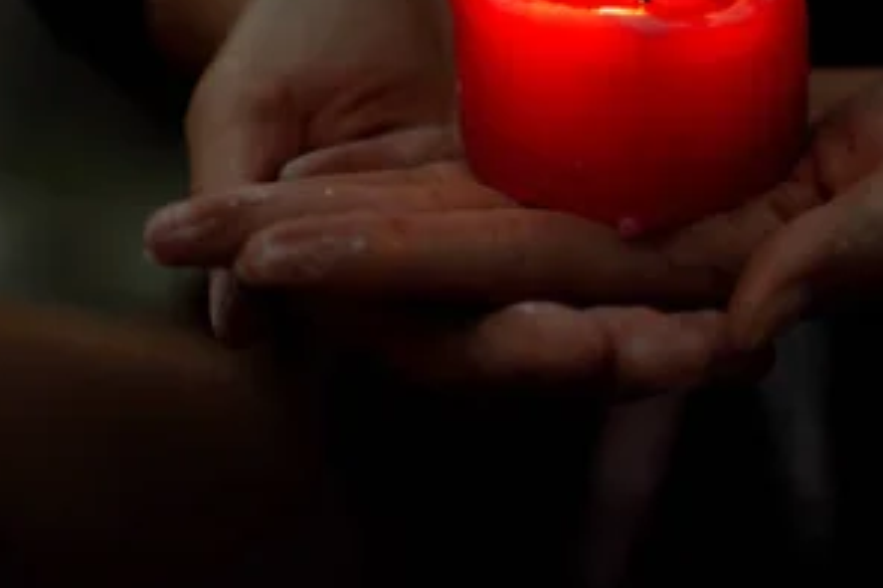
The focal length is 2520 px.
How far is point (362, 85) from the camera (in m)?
0.57
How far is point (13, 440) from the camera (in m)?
0.54
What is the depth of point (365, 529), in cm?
57.3
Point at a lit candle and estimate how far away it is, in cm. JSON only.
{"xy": [627, 73], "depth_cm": 49.8}
